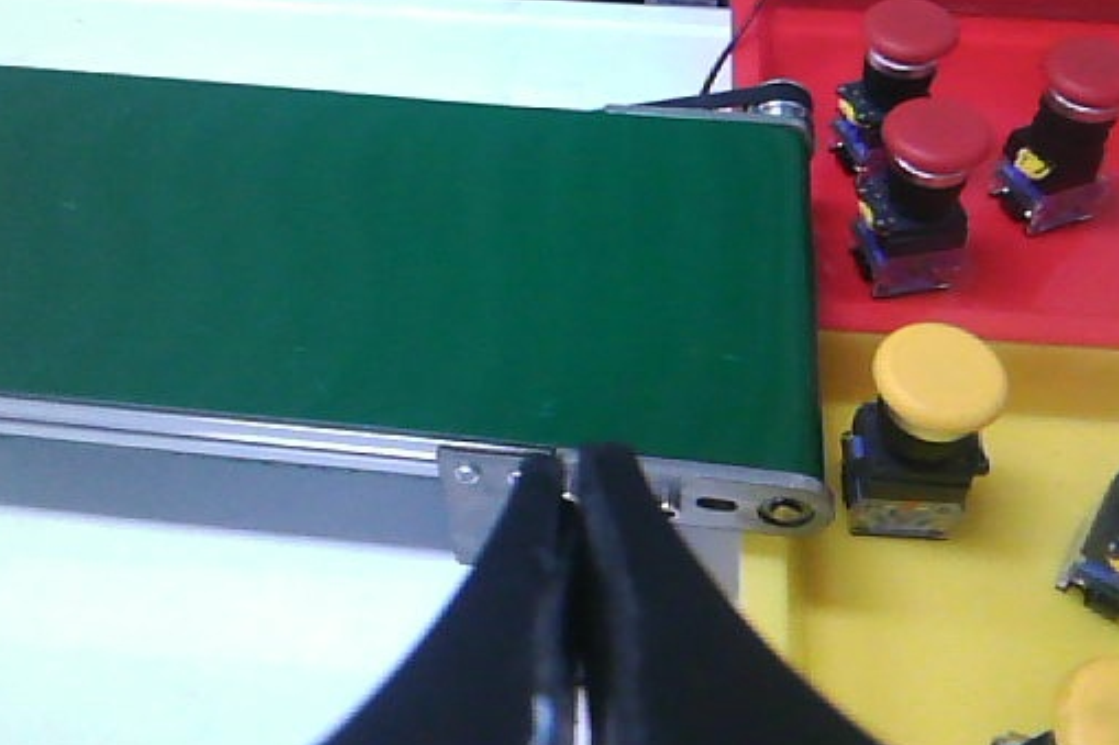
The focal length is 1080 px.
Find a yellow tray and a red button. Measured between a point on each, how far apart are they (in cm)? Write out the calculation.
Yellow tray: at (942, 645), depth ≈ 33.9 cm
Red button: at (909, 29), depth ≈ 42.6 cm
Gap across the image ≈ 20.9 cm
Depth gap = 42.6 - 33.9 = 8.7 cm
Straight-line distance = √(gap across the image² + depth gap²) = √(20.9² + 8.7²) = 22.6 cm
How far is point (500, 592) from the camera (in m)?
0.084
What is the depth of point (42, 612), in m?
0.351
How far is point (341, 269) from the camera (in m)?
0.356
